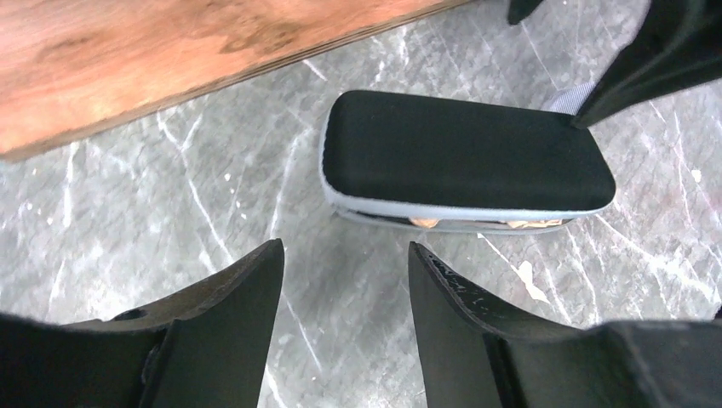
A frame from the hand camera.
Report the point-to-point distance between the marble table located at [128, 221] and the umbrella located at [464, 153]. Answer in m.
0.215 metres
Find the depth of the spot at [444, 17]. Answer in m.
0.298 metres
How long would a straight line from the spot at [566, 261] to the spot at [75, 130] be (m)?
0.349 metres
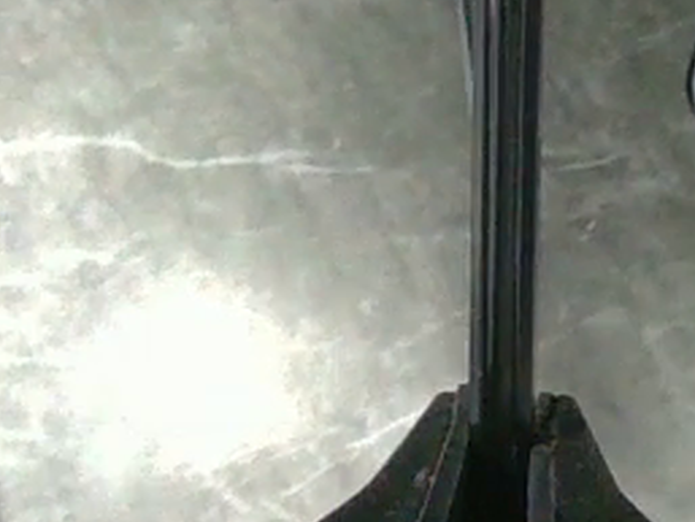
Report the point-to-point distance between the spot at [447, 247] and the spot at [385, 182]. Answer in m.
0.034 metres
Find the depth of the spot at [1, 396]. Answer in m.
0.438 metres
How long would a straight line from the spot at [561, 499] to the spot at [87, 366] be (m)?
0.346 metres
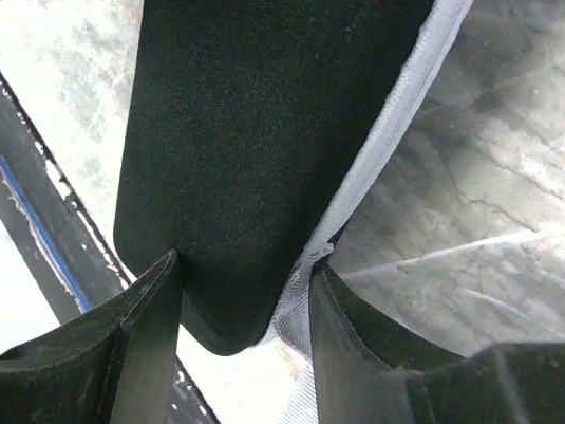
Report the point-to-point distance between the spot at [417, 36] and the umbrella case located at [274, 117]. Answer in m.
0.034 metres
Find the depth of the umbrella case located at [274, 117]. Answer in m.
0.105 metres
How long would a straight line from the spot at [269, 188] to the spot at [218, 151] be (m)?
0.019 metres
